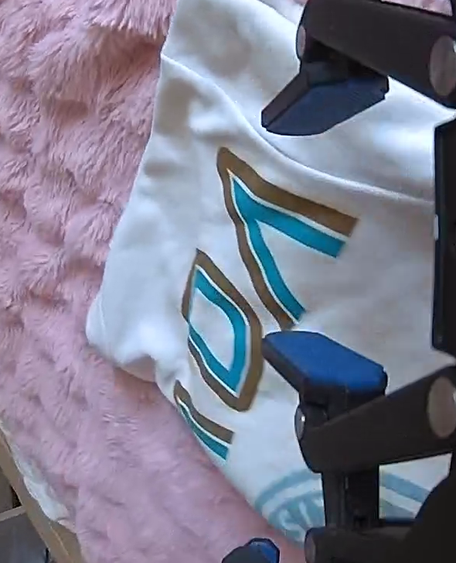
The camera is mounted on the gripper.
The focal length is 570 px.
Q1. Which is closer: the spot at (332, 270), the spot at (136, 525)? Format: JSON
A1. {"answer": "spot at (332, 270)"}

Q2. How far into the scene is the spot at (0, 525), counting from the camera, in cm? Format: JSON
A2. {"answer_cm": 253.6}

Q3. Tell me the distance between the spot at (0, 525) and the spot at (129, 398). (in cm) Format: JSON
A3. {"answer_cm": 259.9}

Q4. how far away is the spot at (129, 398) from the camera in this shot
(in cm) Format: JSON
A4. {"answer_cm": 44.1}

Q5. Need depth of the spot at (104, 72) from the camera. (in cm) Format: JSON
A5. {"answer_cm": 35.8}

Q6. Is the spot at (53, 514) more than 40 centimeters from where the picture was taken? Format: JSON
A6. {"answer": true}

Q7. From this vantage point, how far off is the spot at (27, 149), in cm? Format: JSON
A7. {"answer_cm": 49.0}

